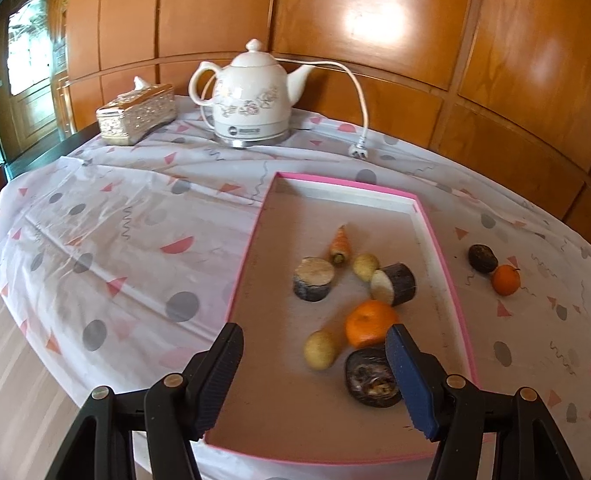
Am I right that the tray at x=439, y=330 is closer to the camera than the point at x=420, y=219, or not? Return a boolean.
True
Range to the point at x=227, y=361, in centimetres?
It's roughly 8.9 centimetres from the lens.
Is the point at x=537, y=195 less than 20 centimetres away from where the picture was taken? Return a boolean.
False
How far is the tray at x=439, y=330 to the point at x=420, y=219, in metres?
Straight line: 0.143 metres.
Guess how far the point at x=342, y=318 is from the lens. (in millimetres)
About 213 millimetres from the camera.
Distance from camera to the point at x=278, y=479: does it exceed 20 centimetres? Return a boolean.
False
